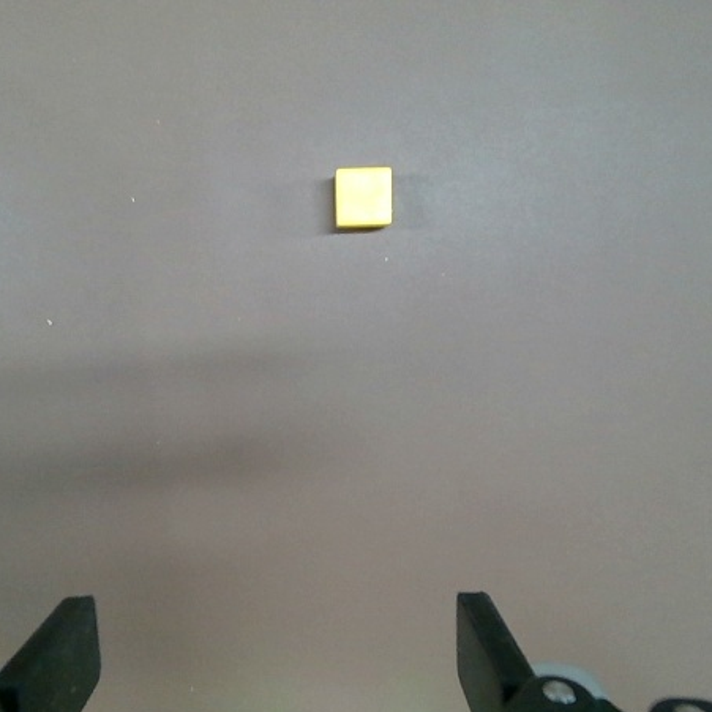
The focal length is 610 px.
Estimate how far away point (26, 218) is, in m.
0.607
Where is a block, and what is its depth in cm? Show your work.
Pixel: (363, 198)
Opposite edges: (363, 166), (363, 229)
Apparent size = 229 − 166 = 63 px
Real size ≈ 5.6 cm
Depth = focal length × real size / apparent size = 610 × 5.6 / 63 = 54.2 cm
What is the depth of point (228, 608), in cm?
69.1
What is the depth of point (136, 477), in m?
0.661
